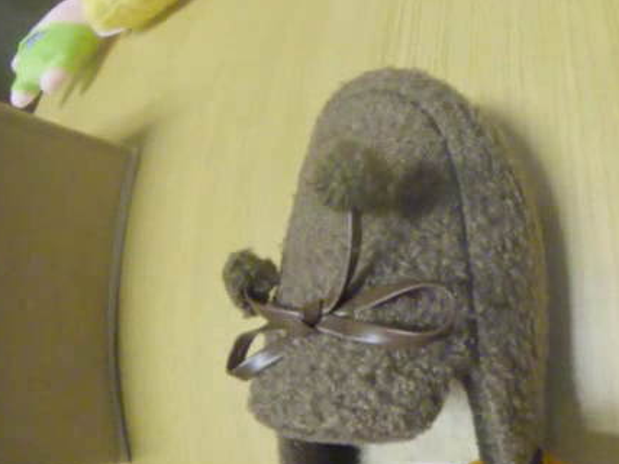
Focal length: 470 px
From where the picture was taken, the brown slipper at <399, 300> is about 13 cm away.
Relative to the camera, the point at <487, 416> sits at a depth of 11 cm.
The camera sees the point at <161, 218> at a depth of 32 cm.
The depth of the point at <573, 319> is 15 cm.
